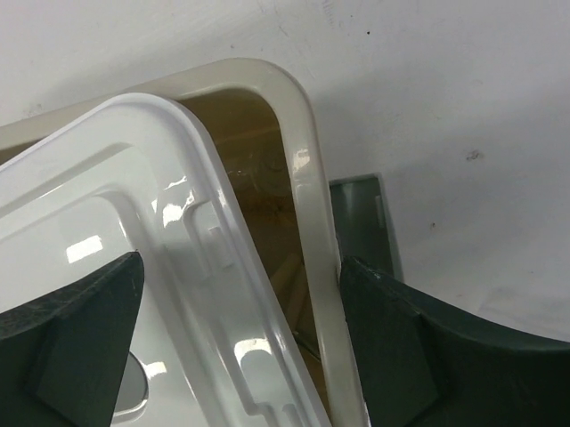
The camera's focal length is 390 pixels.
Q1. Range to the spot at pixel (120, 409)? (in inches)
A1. 6.3in.

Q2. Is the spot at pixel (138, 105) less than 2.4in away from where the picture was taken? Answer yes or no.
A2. No.

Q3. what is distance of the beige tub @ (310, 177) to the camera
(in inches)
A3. 5.9in.

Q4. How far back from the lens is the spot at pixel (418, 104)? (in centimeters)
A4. 27.4cm.

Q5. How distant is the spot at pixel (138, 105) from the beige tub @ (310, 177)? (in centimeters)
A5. 7.2cm.

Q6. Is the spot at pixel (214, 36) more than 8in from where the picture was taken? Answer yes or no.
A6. Yes.

